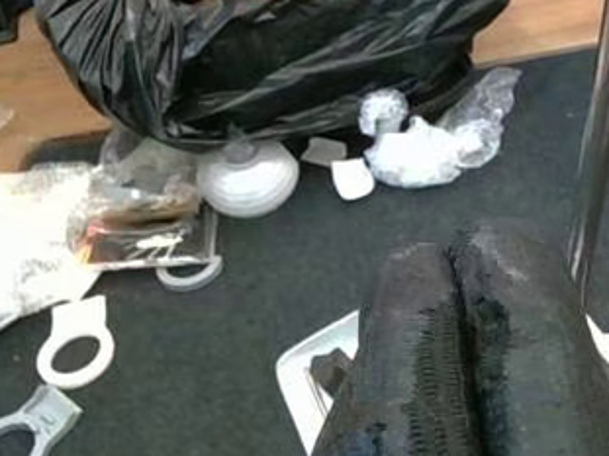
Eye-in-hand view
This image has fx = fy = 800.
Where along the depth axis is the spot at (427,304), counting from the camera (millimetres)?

Depth: 79 mm.

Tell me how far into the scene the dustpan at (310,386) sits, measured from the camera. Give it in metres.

Around 0.69 m.

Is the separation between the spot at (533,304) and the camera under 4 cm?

No

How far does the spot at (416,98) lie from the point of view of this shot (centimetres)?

That's 85 cm.

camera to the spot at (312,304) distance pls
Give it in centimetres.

76 cm, roughly.

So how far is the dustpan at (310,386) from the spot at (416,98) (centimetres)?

I'd say 34 cm.

